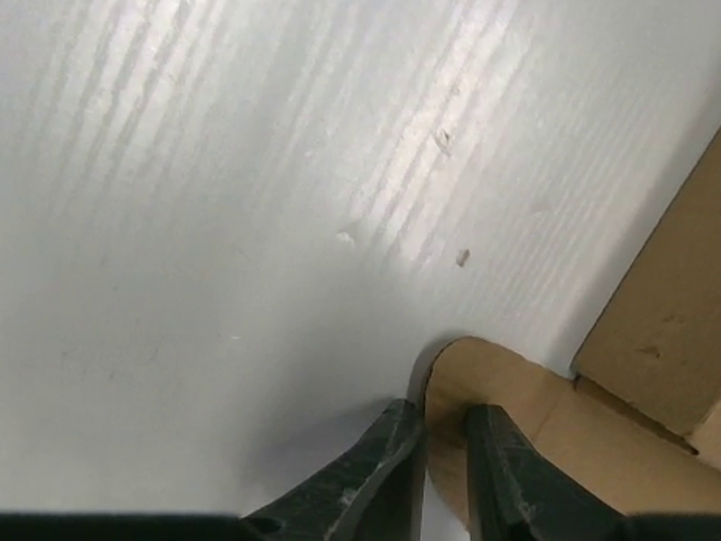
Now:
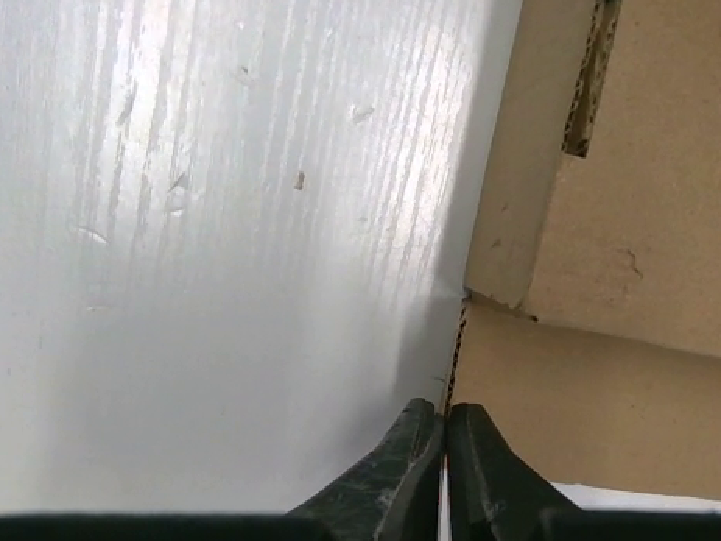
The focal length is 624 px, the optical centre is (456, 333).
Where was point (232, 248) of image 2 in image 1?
[375, 305]
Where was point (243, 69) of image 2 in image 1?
[445, 134]
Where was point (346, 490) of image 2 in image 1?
on the gripper
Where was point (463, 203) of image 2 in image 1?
[603, 315]
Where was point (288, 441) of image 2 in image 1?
hidden
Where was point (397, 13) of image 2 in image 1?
[604, 122]
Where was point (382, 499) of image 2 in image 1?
on the gripper
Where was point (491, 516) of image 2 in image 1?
on the gripper
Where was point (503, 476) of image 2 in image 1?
on the gripper
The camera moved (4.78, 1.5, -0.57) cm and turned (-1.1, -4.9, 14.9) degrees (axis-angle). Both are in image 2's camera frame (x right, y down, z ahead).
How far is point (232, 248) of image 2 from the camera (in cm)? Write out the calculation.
Match in image 1: (375, 305)
Lens distortion: small
With the camera's turn undone = (375, 305) rotated by (1.1, 4.9, -14.9) degrees = (422, 308)
Shift in x = 422 - 232 = 190 px
Pixels from centre = 422 - 456 = -34 px
Depth = (focal length × move right - pixels from centre × move ahead) / shift = (624 × 4.78 - (-34) × (-0.57)) / 190 = (2982.72 - 19.38) / 190 = 2963.34 / 190 = 15.6 cm
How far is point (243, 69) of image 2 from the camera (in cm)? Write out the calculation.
Match in image 1: (445, 134)
Lens distortion: small
With the camera's turn undone = (445, 134) rotated by (1.1, 4.9, -14.9) degrees = (445, 124)
Shift in x = 445 - 243 = 202 px
Pixels from centre = 445 - 456 = -11 px
Depth = (focal length × move right - pixels from centre × move ahead) / shift = (624 × 4.78 - (-11) × (-0.57)) / 202 = (2982.72 - 6.27) / 202 = 2976.45 / 202 = 14.7 cm
